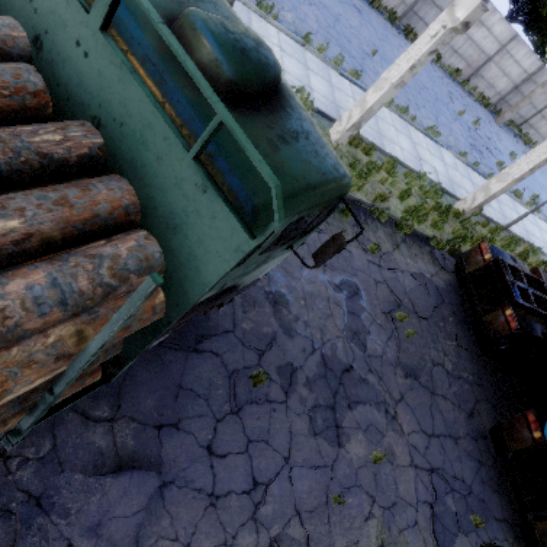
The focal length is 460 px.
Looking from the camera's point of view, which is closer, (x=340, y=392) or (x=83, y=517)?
(x=83, y=517)

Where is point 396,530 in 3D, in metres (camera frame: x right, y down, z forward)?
(2.10, 4.30, 7.45)

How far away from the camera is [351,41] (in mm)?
17953

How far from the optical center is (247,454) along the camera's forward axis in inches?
262

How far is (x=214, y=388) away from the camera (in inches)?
272

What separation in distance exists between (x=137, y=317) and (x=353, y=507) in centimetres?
575

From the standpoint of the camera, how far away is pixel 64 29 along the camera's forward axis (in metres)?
3.18

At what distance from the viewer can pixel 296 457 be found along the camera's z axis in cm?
709

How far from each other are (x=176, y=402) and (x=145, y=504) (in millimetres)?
1329

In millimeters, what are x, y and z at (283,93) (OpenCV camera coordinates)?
(141, -1779, 4675)

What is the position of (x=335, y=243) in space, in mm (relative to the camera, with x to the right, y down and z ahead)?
(698, -320, 4896)

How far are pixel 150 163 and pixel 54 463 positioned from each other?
3.88 meters

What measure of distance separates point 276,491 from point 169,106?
528 centimetres

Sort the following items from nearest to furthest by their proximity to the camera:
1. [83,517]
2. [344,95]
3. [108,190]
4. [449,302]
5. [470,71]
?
[108,190] → [83,517] → [449,302] → [344,95] → [470,71]

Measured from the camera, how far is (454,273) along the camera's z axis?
44.2ft

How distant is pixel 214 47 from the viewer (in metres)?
3.80

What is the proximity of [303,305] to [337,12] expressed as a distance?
14808 mm

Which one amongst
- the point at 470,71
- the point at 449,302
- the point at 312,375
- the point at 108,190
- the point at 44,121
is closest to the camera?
the point at 108,190

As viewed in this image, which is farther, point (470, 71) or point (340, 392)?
point (470, 71)

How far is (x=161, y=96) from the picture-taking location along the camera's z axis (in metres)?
3.73

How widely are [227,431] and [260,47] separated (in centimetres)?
493

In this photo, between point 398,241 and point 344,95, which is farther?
point 344,95

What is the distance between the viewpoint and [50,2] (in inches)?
125
